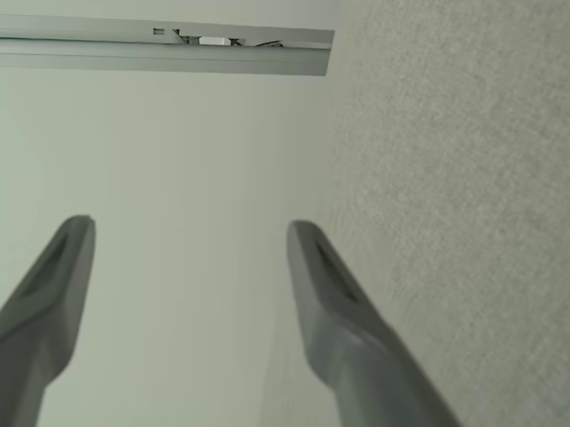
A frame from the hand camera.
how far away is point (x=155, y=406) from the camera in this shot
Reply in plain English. I'd say 1.066 m.
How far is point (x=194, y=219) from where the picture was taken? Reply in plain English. Depth: 0.797 m.
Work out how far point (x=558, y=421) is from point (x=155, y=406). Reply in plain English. 1.041 m
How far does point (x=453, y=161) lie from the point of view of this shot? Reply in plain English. 0.215 m, roughly.
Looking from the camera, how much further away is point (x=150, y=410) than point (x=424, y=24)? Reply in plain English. 0.834 m.
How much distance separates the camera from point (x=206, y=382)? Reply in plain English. That's 1.046 m.
